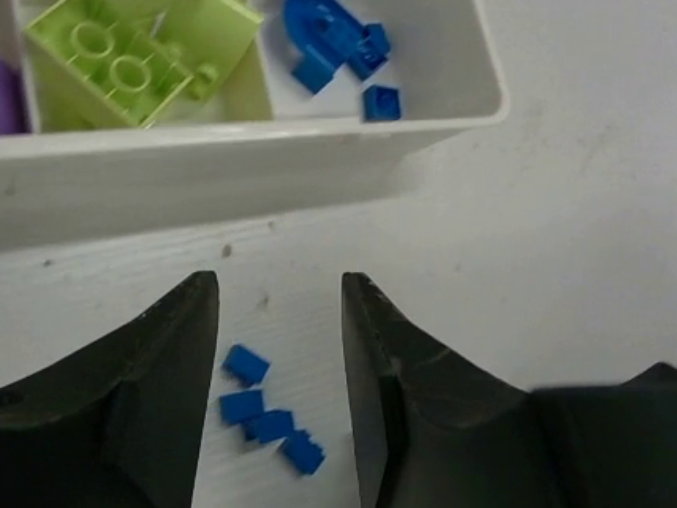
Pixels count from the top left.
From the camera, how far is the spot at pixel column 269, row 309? ~26 cm.
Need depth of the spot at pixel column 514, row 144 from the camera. ~36 cm.
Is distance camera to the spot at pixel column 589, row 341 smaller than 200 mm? Nope.
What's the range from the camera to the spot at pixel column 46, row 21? ~19 cm.
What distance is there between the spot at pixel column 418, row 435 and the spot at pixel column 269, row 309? ~21 cm.
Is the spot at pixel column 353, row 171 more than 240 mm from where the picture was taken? Yep.
